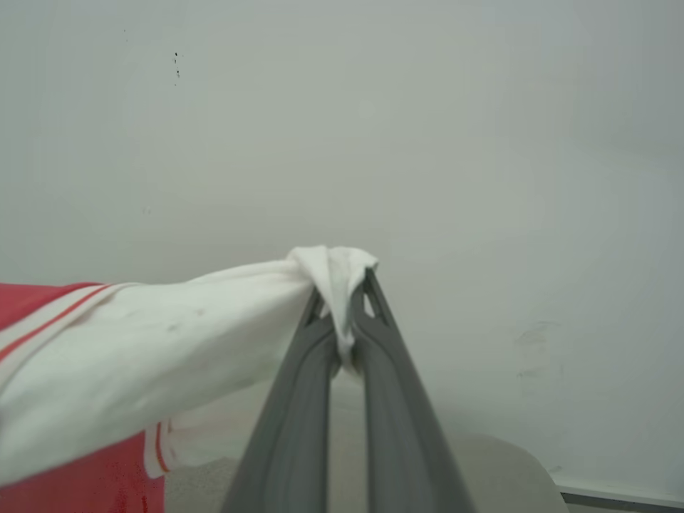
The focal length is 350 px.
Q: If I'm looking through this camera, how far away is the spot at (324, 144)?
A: about 53.6 cm
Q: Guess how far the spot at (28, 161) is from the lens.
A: about 61.0 cm
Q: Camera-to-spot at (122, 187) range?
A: about 60.7 cm
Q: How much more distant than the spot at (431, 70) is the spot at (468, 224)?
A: about 8.1 cm
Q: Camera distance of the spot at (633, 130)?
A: about 47.4 cm
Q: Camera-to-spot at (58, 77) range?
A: about 54.4 cm
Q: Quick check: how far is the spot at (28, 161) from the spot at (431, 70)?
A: about 71.6 cm
